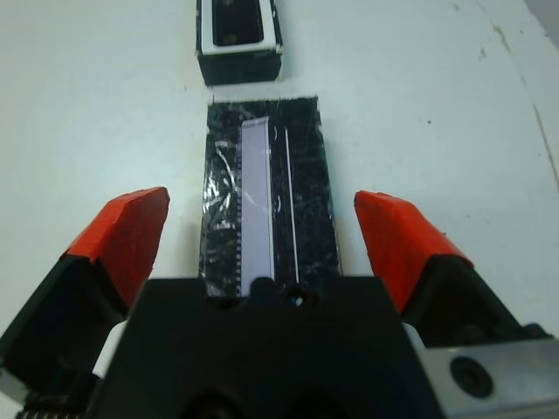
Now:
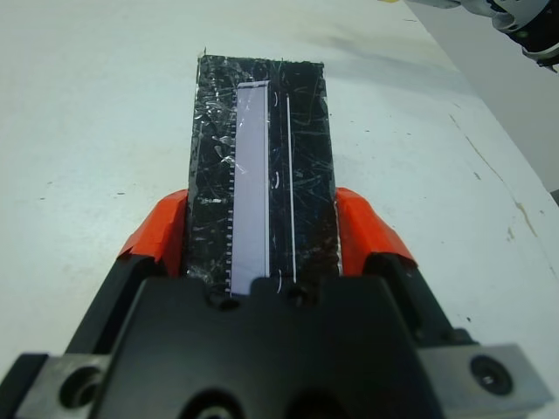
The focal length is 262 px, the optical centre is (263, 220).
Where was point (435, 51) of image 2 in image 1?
out of view
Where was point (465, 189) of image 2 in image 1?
[445, 20]
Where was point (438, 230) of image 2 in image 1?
[411, 60]
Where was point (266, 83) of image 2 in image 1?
moved
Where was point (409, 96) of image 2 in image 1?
out of view
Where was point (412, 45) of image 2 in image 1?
out of view
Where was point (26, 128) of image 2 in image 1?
[37, 43]
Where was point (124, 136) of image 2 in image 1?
[115, 31]
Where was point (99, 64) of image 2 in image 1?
out of view
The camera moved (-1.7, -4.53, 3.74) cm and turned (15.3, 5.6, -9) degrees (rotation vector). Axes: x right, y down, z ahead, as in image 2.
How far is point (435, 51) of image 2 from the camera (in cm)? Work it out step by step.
In image 1: out of view, so can't triangulate
Depth ≈ 31.2 cm
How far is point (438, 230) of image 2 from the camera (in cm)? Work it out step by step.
In image 1: (411, 60)
Lens distortion: small
With the camera's turn undone = (411, 60) rotated by (-15.3, -5.6, 9) degrees = (381, 168)
Parallax in y = 168 - 230 = -62 px
Pixels from centre = 168 - 220 = -52 px
Depth = (focal length · move down - pixels from centre · move ahead) / parallax = (262 · (-4.53) - (-52) · 3.74) / (-62) = (-1186.86 - (-194.48)) / (-62) = -992.38 / (-62) = 16.0 cm
